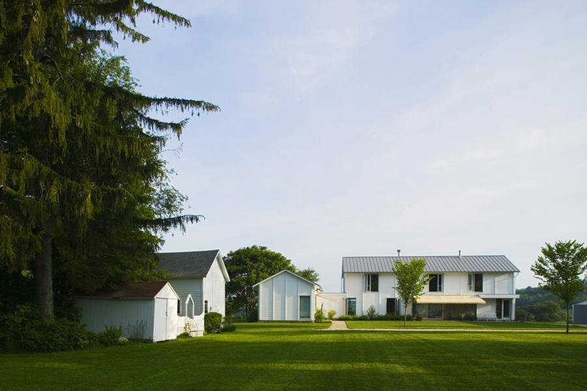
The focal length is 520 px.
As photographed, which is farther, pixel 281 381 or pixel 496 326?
pixel 496 326

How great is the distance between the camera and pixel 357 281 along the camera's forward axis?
1991 inches

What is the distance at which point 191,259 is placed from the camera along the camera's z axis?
3325 cm

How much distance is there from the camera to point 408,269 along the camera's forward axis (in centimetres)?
3684

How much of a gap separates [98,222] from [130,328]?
200 inches

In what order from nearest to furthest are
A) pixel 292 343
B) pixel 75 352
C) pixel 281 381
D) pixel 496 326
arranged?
pixel 281 381 < pixel 75 352 < pixel 292 343 < pixel 496 326

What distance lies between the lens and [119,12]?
1570 cm

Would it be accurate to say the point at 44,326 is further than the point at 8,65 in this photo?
Yes

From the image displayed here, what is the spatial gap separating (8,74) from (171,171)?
24900 mm

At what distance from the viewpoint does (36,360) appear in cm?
1506

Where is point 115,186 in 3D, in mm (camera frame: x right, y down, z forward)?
(-6132, -326, 18078)

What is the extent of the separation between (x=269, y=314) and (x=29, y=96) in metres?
33.8

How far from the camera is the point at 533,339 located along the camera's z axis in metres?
22.1

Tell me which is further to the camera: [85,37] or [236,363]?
[85,37]

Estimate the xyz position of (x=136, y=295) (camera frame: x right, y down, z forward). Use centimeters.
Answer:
(-648, 413, 2164)

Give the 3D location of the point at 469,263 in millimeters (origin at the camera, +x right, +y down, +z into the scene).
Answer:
(17014, 6573, 50531)

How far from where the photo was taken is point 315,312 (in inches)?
1725

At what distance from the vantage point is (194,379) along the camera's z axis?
11.3 metres

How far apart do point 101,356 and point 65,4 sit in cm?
1018

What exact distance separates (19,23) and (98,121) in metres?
4.98

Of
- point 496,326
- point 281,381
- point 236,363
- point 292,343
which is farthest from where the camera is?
point 496,326

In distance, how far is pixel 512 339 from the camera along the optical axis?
22250 millimetres

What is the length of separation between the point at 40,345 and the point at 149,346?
3.76m
